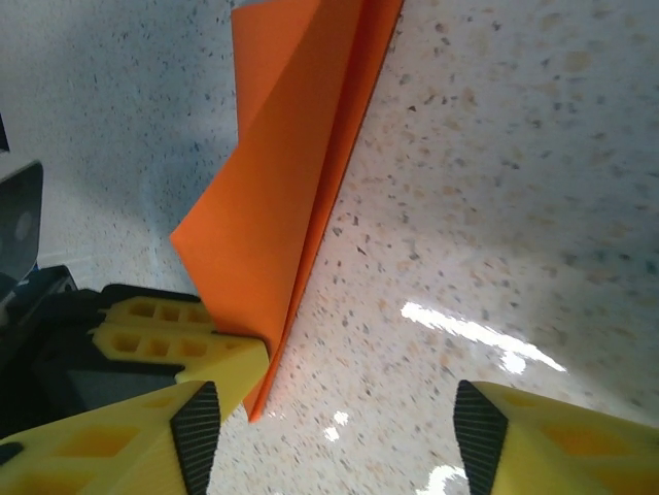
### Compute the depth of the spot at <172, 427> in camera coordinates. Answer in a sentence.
Along the camera's viewing axis, the spot at <172, 427> is 7 centimeters out.

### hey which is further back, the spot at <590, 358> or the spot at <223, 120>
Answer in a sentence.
Of the two, the spot at <590, 358> and the spot at <223, 120>, the farther is the spot at <223, 120>.

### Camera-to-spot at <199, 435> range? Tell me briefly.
The depth of the spot at <199, 435> is 8 centimeters.

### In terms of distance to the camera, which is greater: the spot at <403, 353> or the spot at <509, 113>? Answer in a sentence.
Of the spot at <403, 353> and the spot at <509, 113>, the more distant from the viewpoint is the spot at <403, 353>.

